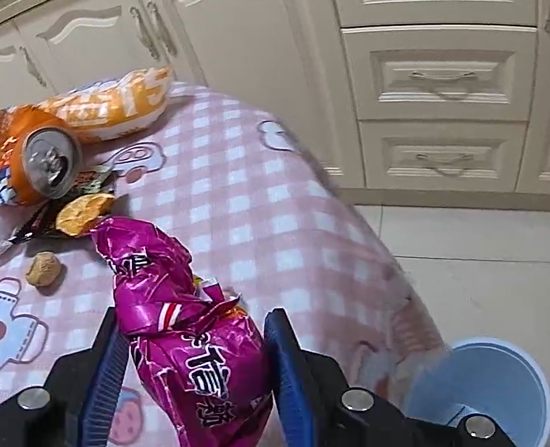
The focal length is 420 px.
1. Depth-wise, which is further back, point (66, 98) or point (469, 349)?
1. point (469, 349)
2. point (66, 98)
1
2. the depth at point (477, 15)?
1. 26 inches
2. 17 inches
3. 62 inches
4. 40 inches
1
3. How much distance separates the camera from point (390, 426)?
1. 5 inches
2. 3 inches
2
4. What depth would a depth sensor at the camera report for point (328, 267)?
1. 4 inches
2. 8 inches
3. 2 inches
2
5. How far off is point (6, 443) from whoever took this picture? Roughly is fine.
2 inches
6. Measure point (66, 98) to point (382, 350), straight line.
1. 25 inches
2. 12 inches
2
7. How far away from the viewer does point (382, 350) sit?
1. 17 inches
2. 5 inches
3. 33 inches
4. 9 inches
4
